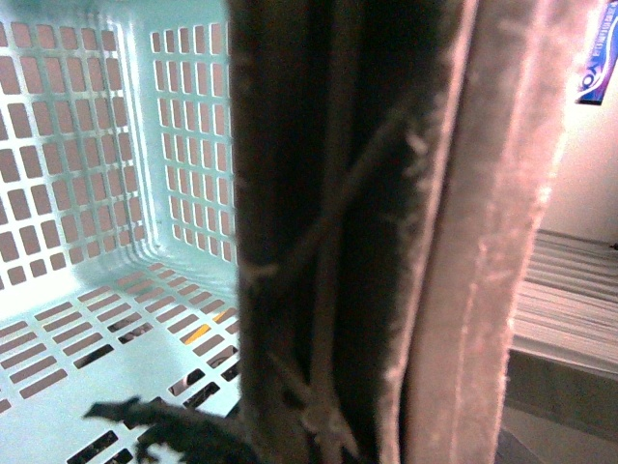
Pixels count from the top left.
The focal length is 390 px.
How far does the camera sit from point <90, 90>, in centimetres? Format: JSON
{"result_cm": 26.8}
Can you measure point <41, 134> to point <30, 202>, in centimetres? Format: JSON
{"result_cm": 4.6}
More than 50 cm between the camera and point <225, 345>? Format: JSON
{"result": false}
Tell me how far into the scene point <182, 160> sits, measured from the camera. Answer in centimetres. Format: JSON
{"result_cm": 30.6}
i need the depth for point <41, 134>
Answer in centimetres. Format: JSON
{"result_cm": 25.3}
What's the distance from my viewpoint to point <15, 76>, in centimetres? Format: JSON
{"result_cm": 23.4}
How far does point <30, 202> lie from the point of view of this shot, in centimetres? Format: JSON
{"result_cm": 25.9}
